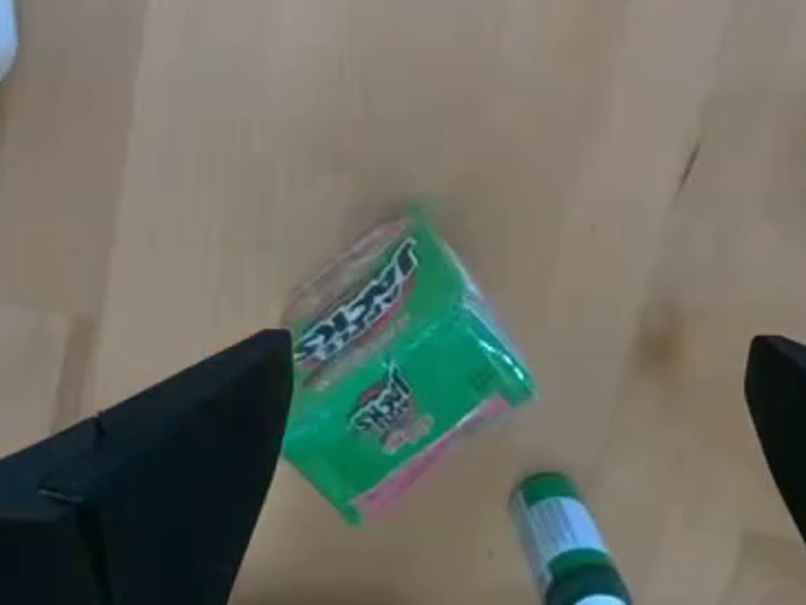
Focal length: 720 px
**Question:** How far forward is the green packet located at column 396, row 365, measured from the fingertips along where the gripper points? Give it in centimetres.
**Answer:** about 7.6 centimetres

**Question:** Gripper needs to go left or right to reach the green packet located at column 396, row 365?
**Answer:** left

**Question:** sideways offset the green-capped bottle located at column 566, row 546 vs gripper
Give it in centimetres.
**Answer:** right 3.8 centimetres

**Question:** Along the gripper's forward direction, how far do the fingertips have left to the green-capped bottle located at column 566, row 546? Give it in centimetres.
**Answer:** about 14.1 centimetres

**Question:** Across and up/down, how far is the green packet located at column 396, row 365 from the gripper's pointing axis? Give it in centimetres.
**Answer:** left 2.5 centimetres and down 4.4 centimetres

